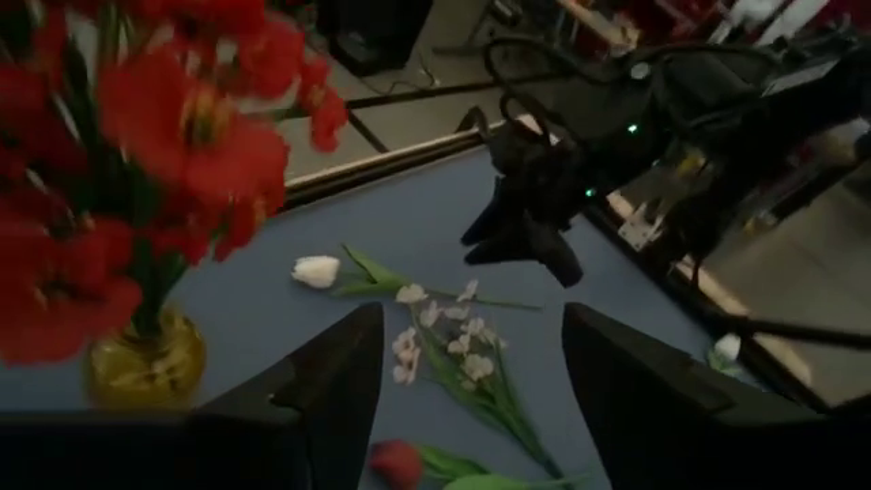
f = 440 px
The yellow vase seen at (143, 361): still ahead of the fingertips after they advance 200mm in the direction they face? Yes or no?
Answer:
No
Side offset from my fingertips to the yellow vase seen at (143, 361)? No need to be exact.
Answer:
18cm to the left
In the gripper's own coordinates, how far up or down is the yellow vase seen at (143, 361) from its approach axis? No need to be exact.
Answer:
9cm down
